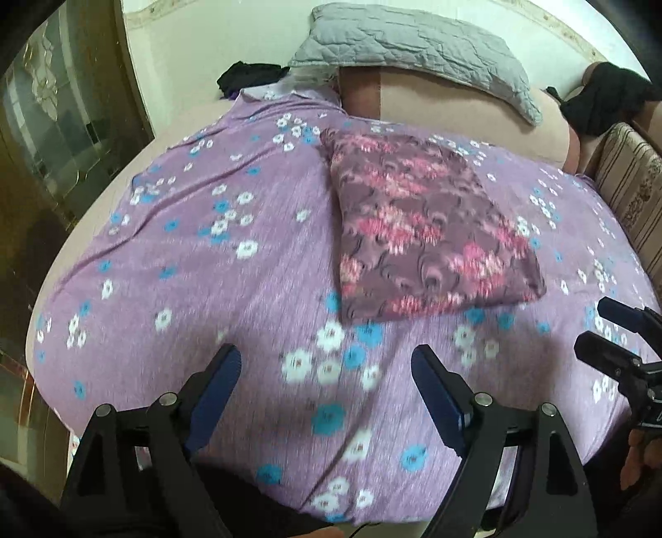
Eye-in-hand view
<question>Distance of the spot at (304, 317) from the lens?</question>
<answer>Roughly 219mm</answer>
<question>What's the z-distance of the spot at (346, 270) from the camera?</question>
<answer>Roughly 225mm</answer>
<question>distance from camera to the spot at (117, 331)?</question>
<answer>Roughly 201mm</answer>
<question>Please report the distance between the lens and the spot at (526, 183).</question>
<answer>Roughly 393mm</answer>
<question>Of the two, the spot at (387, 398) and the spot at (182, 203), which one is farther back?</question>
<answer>The spot at (182, 203)</answer>
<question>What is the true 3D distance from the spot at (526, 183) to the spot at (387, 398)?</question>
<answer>Roughly 524mm</answer>
